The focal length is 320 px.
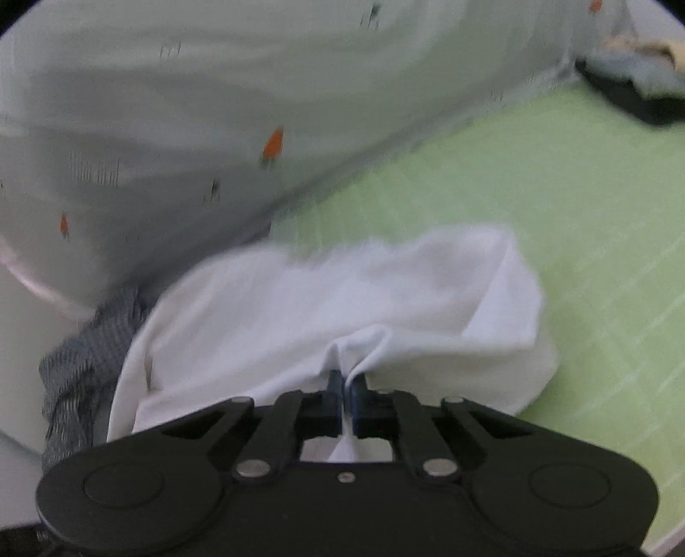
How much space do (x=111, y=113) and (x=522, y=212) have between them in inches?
20.48

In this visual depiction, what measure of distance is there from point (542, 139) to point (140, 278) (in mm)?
686

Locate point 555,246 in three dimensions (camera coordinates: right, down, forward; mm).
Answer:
(188, -47, 246)

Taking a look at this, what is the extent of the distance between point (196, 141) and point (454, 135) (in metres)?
0.391

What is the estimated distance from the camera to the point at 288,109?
0.353 meters

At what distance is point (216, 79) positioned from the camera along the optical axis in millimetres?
296

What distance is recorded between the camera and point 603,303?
0.196 meters

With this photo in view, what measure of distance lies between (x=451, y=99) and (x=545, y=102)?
0.583 feet

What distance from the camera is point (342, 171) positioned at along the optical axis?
0.440 meters

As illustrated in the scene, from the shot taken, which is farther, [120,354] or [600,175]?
[120,354]

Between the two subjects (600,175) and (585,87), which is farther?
(585,87)

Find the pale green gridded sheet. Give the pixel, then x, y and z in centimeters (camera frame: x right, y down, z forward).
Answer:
(557, 206), at (21.5, -9.5, 27.1)

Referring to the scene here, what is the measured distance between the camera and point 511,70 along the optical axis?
16.91 inches

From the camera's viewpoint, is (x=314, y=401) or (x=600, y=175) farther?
(x=600, y=175)

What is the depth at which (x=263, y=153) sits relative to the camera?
1.292ft

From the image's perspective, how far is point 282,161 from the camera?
41.0 centimetres

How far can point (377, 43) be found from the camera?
329 mm

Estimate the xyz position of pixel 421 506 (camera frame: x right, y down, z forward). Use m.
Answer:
(0.012, 0.035, 0.044)
